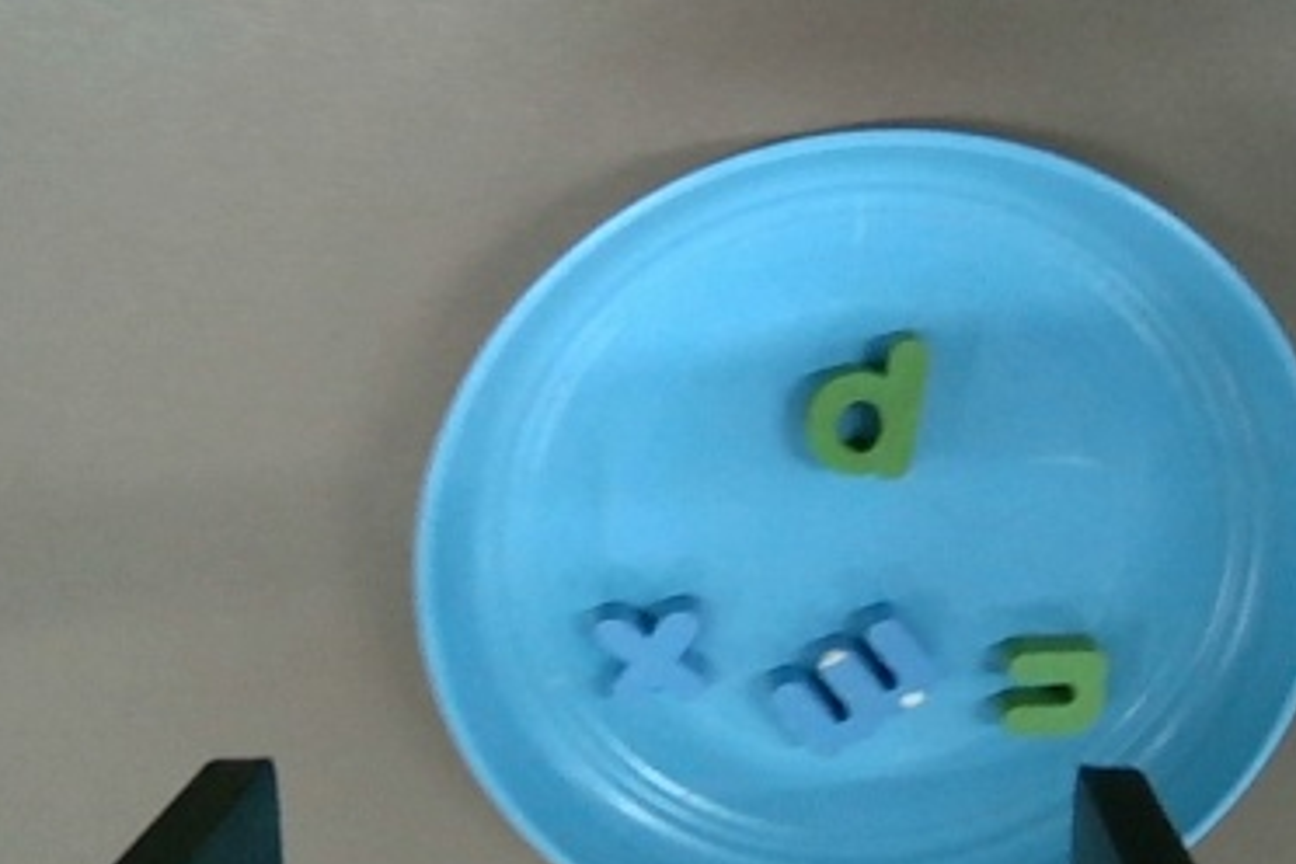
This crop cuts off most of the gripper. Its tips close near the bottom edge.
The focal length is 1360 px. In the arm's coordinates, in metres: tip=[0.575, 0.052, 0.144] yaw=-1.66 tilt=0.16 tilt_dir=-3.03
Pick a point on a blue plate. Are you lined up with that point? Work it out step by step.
Blue plate: at (1116, 482)
Spot straight below the gripper: (693, 450)
Gap right in the image ≈ 0.097 m
Gap up in the image ≈ -0.010 m
Image right, in the arm's axes = (cos(yaw), sin(yaw)) = (cos(-1.66), sin(-1.66)) = (-0.089, -0.996)
Image up, in the arm's axes = (-sin(yaw), cos(yaw)) = (0.996, -0.089)
Move = gap right * image right + gap up * image up = 0.097 * (-0.089, -0.996) + (-0.010) * (0.996, -0.089) = (-0.019, -0.096) m
Goal = tip + move = (0.575, 0.052) + (-0.019, -0.096) = (0.556, -0.044) m
Distance to move = sqrt((-0.019)^2 + (-0.096)^2) = 0.098 m
Lined up (within 0.02 m)? 0.098 >= 0.02, so no
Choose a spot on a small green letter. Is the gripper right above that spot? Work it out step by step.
Small green letter: at (862, 423)
Spot straight below the gripper: (693, 450)
Gap right in the image ≈ 0.038 m
Gap up in the image ≈ 0.006 m
Image right, in the arm's axes = (cos(yaw), sin(yaw)) = (cos(-1.66), sin(-1.66)) = (-0.089, -0.996)
Image up, in the arm's axes = (-sin(yaw), cos(yaw)) = (0.996, -0.089)
Move = gap right * image right + gap up * image up = 0.038 * (-0.089, -0.996) + 0.006 * (0.996, -0.089) = (0.003, -0.038) m
Goal = tip + move = (0.575, 0.052) + (0.003, -0.038) = (0.578, 0.014) m
Distance to move = sqrt(0.003^2 + (-0.038)^2) = 0.038 m
Lined up (within 0.02 m)? 0.038 >= 0.02, so no
